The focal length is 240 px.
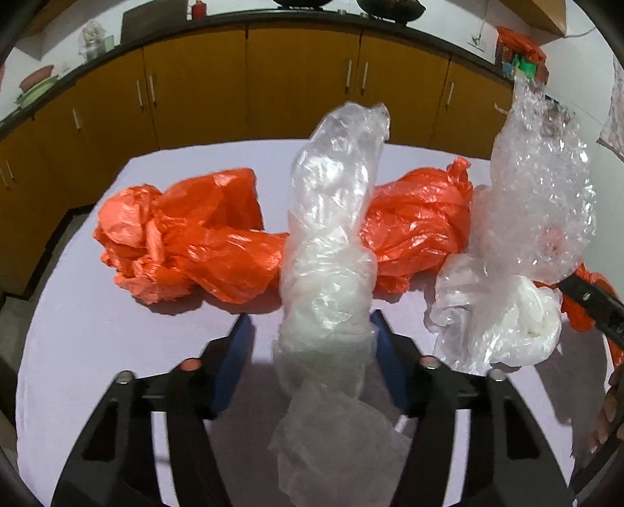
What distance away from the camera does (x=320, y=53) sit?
0.614 meters

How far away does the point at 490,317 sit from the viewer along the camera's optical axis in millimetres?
102

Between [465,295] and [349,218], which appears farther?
[465,295]

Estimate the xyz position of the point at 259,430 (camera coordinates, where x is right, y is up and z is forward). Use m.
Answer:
(-0.025, -0.085, 0.092)

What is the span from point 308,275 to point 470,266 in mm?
97

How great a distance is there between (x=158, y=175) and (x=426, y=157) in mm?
347

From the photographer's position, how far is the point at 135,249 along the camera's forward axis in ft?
0.339

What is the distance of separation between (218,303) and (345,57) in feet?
2.861

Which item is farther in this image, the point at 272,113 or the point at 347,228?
the point at 272,113

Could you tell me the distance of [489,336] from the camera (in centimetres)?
9.7

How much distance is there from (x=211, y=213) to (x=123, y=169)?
0.262 metres

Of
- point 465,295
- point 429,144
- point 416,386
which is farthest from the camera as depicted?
point 429,144

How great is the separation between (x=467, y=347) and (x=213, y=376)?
0.410 feet

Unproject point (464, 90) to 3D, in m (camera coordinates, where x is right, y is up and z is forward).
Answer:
(0.645, 0.689, 0.699)

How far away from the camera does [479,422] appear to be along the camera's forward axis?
4.8 centimetres

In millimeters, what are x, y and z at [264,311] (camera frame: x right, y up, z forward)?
(-28, -34, 137)

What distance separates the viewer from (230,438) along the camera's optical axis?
88 mm

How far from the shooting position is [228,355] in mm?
82

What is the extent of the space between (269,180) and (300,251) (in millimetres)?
149

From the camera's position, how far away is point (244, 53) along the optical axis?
57.6cm

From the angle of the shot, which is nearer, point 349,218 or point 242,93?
point 349,218

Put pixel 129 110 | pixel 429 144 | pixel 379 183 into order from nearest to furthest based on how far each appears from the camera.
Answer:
pixel 379 183
pixel 129 110
pixel 429 144

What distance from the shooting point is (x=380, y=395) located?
0.108 m
